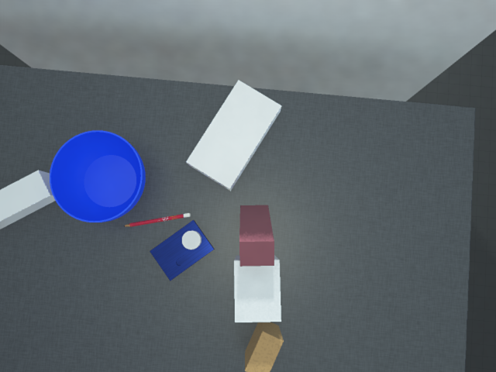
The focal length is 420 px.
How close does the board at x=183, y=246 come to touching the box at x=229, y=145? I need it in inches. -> 4 inches
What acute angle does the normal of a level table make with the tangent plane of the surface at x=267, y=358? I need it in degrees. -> 90 deg
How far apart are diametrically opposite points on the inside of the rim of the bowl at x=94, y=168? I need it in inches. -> 7 inches
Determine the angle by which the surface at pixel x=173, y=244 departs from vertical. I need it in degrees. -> 90 deg
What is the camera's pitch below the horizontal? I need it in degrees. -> 84 deg
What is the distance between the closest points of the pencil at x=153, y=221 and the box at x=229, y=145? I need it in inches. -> 3 inches
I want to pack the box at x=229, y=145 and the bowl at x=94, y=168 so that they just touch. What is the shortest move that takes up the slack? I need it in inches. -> 3 inches
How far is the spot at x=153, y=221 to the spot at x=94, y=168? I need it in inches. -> 7 inches
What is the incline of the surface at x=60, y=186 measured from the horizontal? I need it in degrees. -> 81 deg
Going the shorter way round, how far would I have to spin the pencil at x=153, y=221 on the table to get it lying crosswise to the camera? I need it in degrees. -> 10 deg
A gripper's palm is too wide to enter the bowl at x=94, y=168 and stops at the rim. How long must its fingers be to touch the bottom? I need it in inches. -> 3 inches
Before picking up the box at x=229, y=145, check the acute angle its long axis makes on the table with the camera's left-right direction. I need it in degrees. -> 58 deg
